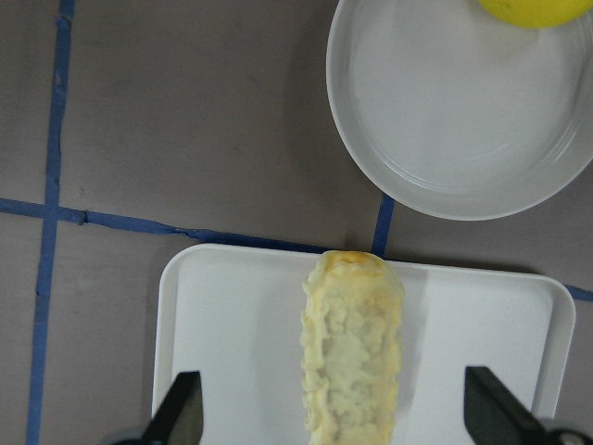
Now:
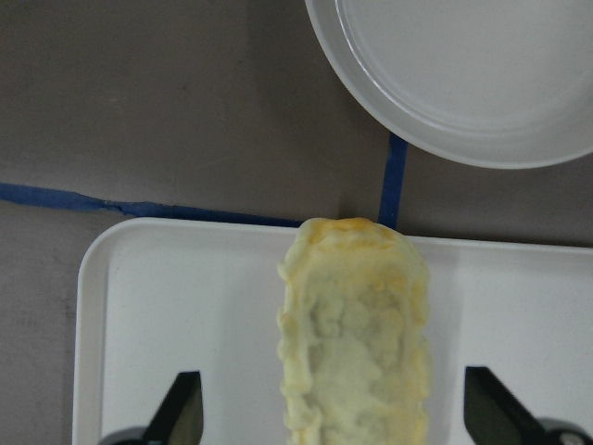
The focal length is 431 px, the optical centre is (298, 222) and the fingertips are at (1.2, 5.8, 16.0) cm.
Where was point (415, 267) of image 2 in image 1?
[395, 289]
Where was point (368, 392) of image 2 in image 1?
[360, 369]
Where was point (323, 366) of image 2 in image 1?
[331, 352]
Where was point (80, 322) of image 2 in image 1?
[160, 315]
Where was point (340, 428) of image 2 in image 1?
[341, 391]
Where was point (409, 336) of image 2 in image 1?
[388, 334]
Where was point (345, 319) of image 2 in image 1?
[347, 322]
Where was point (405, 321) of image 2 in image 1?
[386, 324]
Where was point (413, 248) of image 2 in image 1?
[395, 275]
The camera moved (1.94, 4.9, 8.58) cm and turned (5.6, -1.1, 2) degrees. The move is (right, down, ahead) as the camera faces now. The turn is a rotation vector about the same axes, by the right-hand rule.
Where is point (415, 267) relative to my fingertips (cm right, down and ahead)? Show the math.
Same point in image 1: (395, 289)
Lens distortion: small
Corrected for the turn = (395, 289) rotated by (-5.6, 1.1, -2) degrees = (409, 330)
Disparity in y = 330 − 267 = 63 px
Pixels from centre = 330 − 222 = 108 px
Depth = (focal length × move down − pixels from centre × move ahead) / disparity = (431 × 4.9 − 108 × 8.58) / 63 = (2111.9 − 926.64) / 63 = 1185.26 / 63 = 18.8 cm
Right of the camera = (x − centre x) × depth / focal length = (415 − 298) × 18.8 / 431 = 5.1 cm
Down from the camera = (y − centre y) × depth / focal length = (267 − 222) × 18.8 / 431 = 2.0 cm
Offset = (right, down, depth) − fingertips = (5.1, 2.0, 18.8) − (1.2, 5.8, 16.0) = (3.9, -3.8, 2.8) cm
Would the fingertips close on that exact spot? no
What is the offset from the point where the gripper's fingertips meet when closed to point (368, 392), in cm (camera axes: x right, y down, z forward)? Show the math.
Same point in image 1: (360, 369)
Lens distortion: small
Corrected for the turn = (360, 369) rotated by (-5.6, 1.1, -2) degrees = (377, 416)
Disparity in y = 416 − 392 = 24 px
Pixels from centre = 416 − 222 = 194 px
Depth = (focal length × move down − pixels from centre × move ahead) / disparity = (431 × 4.9 − 194 × 8.58) / 24 = (2111.9 − 1664.52) / 24 = 447.38 / 24 = 18.6 cm
Right of the camera = (x − centre x) × depth / focal length = (368 − 298) × 18.6 / 431 = 3.0 cm
Down from the camera = (y − centre y) × depth / focal length = (392 − 222) × 18.6 / 431 = 7.3 cm
Offset = (right, down, depth) − fingertips = (3.0, 7.3, 18.6) − (1.2, 5.8, 16.0) = (1.8, 1.5, 2.6) cm
Would the fingertips close on that exact spot? no
